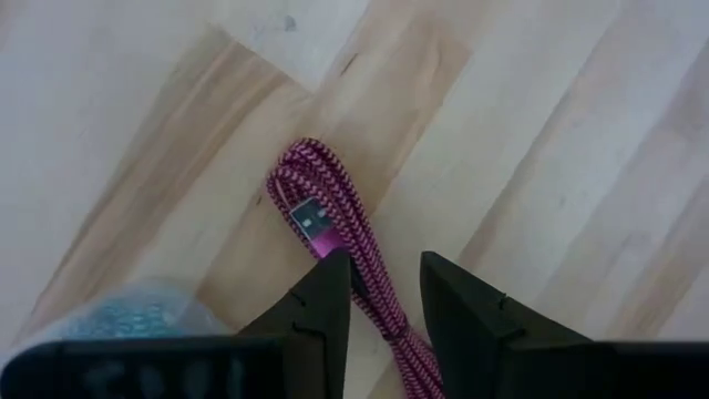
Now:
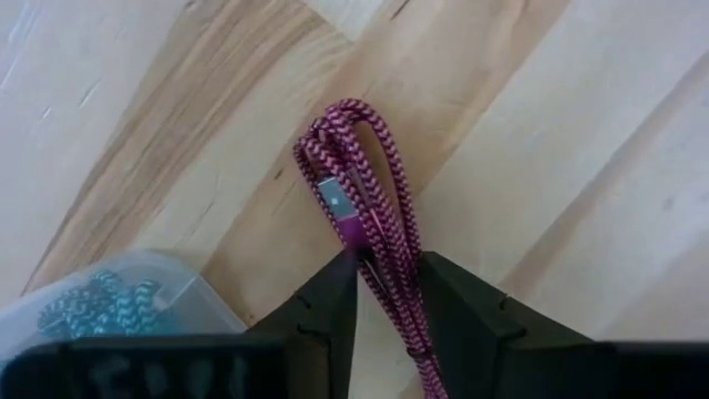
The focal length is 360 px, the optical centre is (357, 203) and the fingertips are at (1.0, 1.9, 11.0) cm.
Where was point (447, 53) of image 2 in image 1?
[385, 99]
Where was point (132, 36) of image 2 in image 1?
[129, 97]
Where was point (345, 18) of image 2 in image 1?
[305, 75]
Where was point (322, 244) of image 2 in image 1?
[297, 261]
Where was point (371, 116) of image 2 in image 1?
[328, 154]
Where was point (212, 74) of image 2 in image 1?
[198, 123]
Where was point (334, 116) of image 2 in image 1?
[302, 148]
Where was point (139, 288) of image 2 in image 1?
[141, 313]
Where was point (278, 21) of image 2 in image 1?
[252, 79]
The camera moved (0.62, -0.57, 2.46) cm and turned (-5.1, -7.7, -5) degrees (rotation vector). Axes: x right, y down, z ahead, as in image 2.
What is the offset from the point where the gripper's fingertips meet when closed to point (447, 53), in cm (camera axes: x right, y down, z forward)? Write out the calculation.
In image 1: (385, 99)
Lens distortion: small
Without the rotation = (385, 99) rotated by (5.1, 7.7, 5) degrees = (447, 66)
Parallax in y = 66 - 53 = 13 px
Pixels from centre = 66 - 203 = -137 px
Depth = (focal length * move down - pixels from centre * move ahead) / parallax = (360 * (-0.57) - (-137) * 2.46) / 13 = (-205.2 - (-337.02)) / 13 = 131.82 / 13 = 10.1 cm
Right of the camera = (x - centre x) * depth / focal length = (447 - 357) * 10.1 / 360 = 2.5 cm
Down from the camera = (y - centre y) * depth / focal length = (53 - 203) * 10.1 / 360 = -4.2 cm
Offset = (right, down, depth) - fingertips = (2.5, -4.2, 10.1) - (1.0, 1.9, 11.0) = (1.5, -6.1, -0.9) cm
Would closing now pinch that exact spot? no
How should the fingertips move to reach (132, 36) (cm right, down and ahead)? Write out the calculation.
In image 1: (129, 97)
Lens distortion: small
Without the rotation = (129, 97) rotated by (5.1, 7.7, 5) degrees = (197, 53)
Parallax in x = 197 - 132 = 65 px
Pixels from centre = 197 - 357 = -160 px
Depth = (focal length * move right - pixels from centre * move ahead) / parallax = (360 * 0.62 - (-160) * 2.46) / 65 = (223.2 - (-393.6)) / 65 = 616.8 / 65 = 9.5 cm
Right of the camera = (x - centre x) * depth / focal length = (132 - 357) * 9.5 / 360 = -5.9 cm
Down from the camera = (y - centre y) * depth / focal length = (36 - 203) * 9.5 / 360 = -4.4 cm
Offset = (right, down, depth) - fingertips = (-5.9, -4.4, 9.5) - (1.0, 1.9, 11.0) = (-6.9, -6.3, -1.5) cm
Would closing now pinch that exact spot? no
